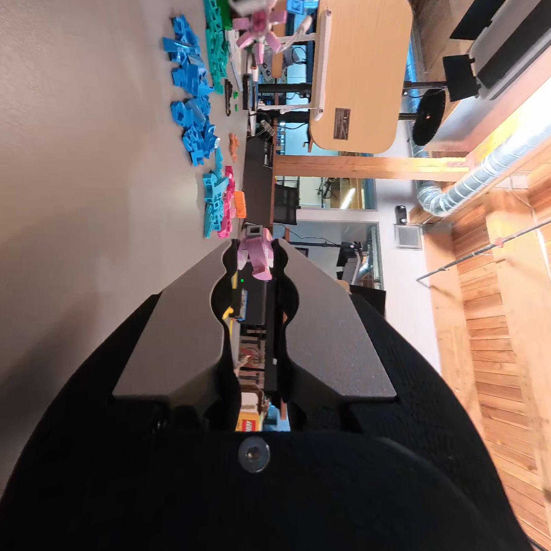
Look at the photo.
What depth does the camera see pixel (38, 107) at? 2.7 inches
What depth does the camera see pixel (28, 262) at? 2.8 inches
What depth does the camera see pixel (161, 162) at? 6.0 inches
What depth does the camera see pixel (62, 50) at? 3.0 inches
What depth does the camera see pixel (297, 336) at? 3.2 inches
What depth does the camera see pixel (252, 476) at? 1.9 inches
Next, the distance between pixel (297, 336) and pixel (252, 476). 1.5 inches
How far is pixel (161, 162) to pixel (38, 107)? 3.4 inches
